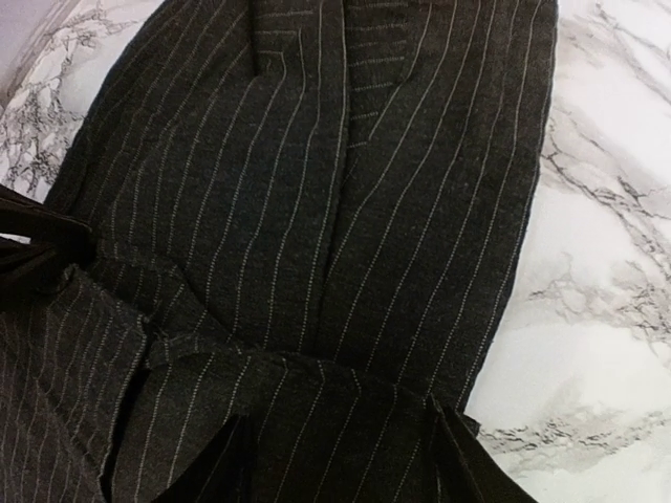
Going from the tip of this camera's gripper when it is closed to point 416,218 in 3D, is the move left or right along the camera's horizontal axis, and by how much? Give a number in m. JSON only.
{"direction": "right", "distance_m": 0.029}

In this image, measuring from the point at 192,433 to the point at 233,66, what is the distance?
5.86 inches

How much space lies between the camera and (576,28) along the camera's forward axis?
138 mm

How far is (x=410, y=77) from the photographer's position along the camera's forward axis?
134 mm

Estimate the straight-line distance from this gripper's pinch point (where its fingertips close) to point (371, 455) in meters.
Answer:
0.01

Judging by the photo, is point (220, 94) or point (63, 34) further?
point (63, 34)

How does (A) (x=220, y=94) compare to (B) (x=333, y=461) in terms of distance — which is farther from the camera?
(A) (x=220, y=94)

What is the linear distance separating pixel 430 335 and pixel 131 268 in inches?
4.48

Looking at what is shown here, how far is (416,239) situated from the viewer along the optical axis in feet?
0.38

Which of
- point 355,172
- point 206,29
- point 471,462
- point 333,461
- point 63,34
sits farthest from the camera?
point 63,34

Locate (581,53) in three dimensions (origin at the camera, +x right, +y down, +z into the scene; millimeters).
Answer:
(131, -100, 135)

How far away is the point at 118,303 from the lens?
0.12 meters

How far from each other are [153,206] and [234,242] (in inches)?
1.59

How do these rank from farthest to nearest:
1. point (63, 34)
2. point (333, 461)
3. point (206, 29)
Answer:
1. point (63, 34)
2. point (206, 29)
3. point (333, 461)

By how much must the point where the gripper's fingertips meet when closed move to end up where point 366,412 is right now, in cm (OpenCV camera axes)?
(1.1, -0.3, 0.7)

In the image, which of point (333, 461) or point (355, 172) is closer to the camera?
point (333, 461)

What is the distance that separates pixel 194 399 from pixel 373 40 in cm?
15.6

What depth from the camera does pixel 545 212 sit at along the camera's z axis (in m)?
0.13

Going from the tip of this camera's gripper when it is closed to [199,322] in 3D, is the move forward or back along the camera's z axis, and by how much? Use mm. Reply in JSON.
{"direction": "forward", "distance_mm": 22}

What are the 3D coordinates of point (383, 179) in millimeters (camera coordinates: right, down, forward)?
(19, -24, 123)

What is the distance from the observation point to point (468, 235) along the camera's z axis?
0.12m

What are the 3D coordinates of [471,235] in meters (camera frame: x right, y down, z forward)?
(0.049, -0.005, 0.115)

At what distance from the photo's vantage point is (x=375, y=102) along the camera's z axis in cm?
13.3

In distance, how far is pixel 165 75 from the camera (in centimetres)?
15.4

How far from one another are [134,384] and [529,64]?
198mm

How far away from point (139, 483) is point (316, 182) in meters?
0.12

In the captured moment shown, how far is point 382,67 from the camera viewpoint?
0.14 metres
